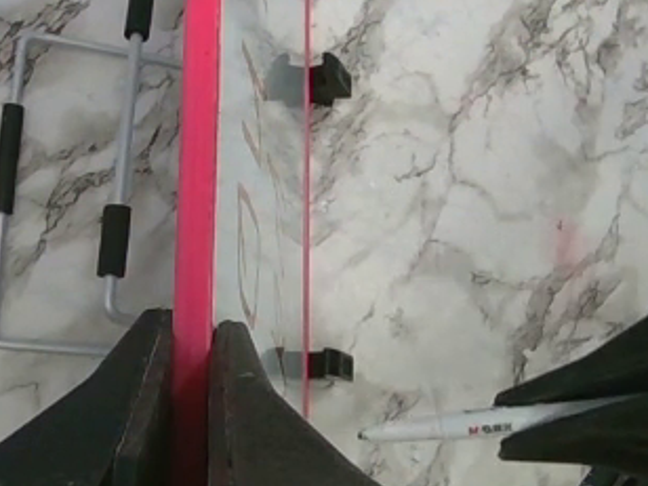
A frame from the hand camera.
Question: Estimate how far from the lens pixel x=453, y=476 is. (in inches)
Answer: 17.7 inches

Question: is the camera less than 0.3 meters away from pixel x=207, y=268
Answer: yes

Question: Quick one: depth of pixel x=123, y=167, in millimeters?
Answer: 397 millimeters

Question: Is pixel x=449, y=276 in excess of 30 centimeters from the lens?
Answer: yes

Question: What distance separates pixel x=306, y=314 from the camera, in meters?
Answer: 0.424 meters

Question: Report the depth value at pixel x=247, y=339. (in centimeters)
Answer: 13.2 centimeters

